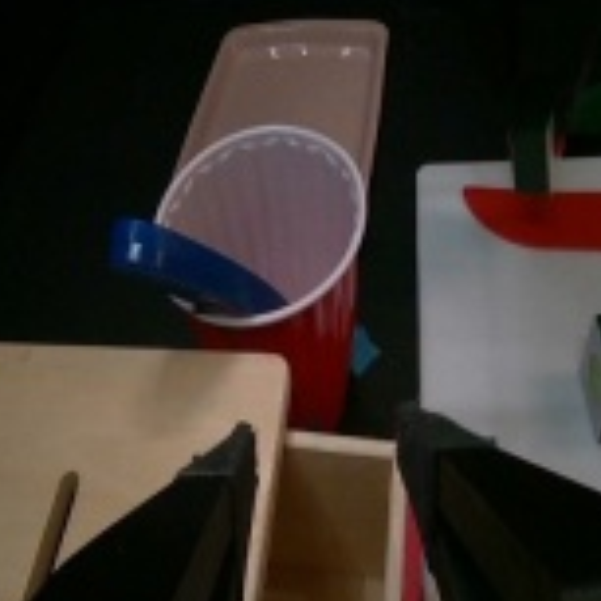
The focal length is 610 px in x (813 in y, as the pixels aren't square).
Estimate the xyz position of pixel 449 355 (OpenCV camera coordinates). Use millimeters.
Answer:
(83, 23, 336)

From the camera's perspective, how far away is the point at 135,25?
1.945 ft

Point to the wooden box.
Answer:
(33, 583)

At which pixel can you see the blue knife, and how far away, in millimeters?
(159, 249), 197 millimeters

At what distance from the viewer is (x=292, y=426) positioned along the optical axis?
28.2 centimetres

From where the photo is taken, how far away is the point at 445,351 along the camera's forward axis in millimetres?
338

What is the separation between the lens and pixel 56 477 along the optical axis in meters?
0.207

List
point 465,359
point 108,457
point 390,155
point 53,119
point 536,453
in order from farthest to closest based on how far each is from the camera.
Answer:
1. point 53,119
2. point 390,155
3. point 465,359
4. point 536,453
5. point 108,457

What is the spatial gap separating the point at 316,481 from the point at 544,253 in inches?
8.34

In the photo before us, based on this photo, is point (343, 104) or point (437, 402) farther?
point (343, 104)

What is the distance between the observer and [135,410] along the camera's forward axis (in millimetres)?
218

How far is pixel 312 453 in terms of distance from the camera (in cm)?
21.4

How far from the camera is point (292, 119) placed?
18.67 inches

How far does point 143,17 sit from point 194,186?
36.4 cm

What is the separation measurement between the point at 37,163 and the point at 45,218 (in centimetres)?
5.8

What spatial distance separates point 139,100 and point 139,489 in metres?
0.376

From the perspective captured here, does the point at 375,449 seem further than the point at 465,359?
No

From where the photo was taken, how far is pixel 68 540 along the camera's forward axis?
0.195 m

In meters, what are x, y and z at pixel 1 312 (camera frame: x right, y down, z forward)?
(-0.201, 0.006, 0.412)
